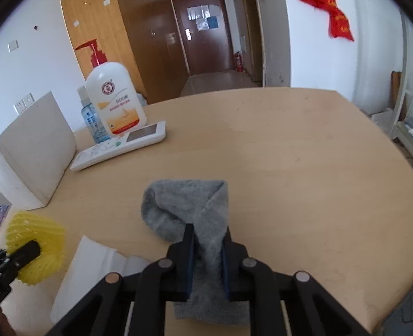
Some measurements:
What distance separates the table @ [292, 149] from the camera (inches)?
7.9 in
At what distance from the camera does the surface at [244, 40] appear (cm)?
249.5 cm
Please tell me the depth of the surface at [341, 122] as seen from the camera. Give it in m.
0.232 m
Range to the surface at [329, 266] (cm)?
9.7 cm
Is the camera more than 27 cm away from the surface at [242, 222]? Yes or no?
no
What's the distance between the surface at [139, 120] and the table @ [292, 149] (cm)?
25.6 cm
